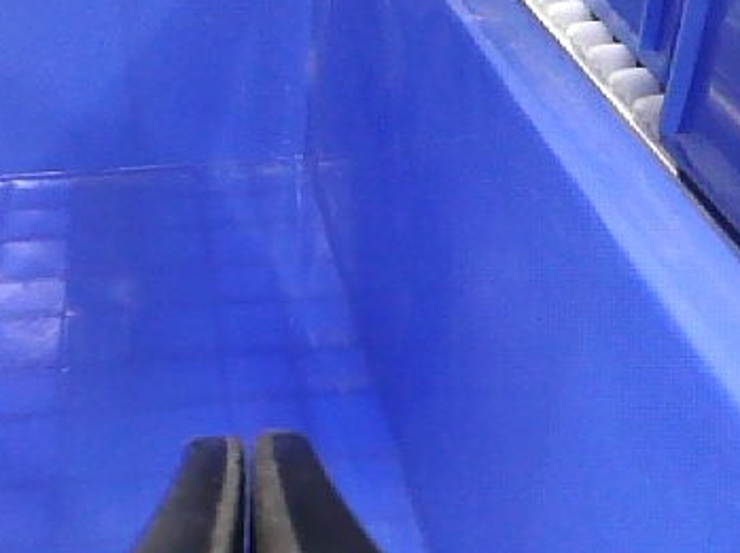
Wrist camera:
[request] Fingertips: closer than 20 cm to the blue bin at pixel column 128, row 157?
A) Yes
B) No
[reply] B
